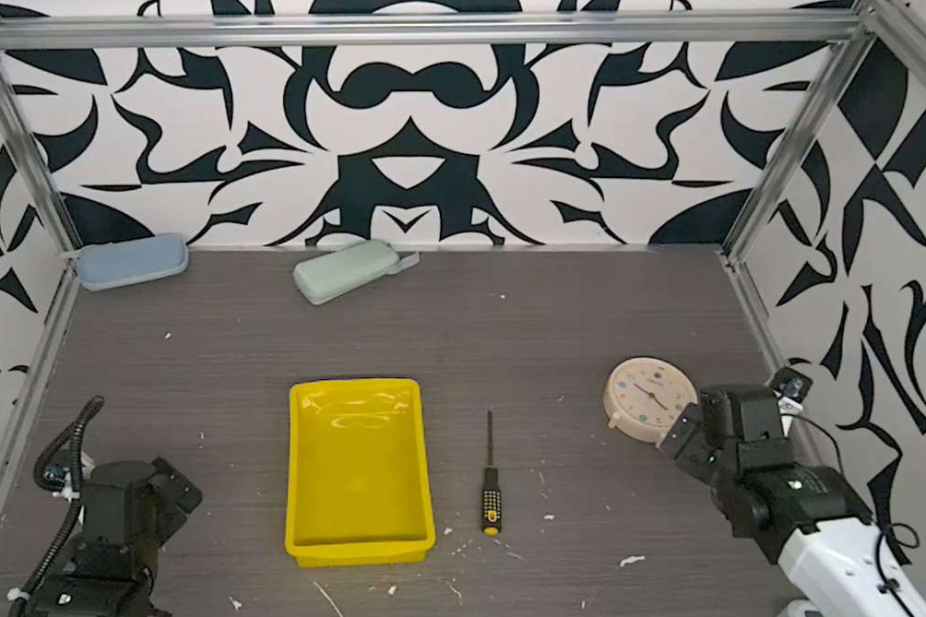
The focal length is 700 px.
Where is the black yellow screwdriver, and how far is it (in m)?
(491, 497), 0.913 m
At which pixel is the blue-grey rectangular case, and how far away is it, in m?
(114, 264), 1.190 m
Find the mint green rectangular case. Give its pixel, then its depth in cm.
(321, 280), 116.4 cm
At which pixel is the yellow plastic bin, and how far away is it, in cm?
(358, 493), 93.8 cm
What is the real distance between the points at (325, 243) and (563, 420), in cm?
52.8
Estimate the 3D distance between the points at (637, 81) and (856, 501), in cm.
69.8
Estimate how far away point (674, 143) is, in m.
1.12
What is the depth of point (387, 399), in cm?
102.5
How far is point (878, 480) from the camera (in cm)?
93.3
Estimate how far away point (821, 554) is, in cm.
51.8
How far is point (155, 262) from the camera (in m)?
1.19
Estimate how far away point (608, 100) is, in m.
1.06
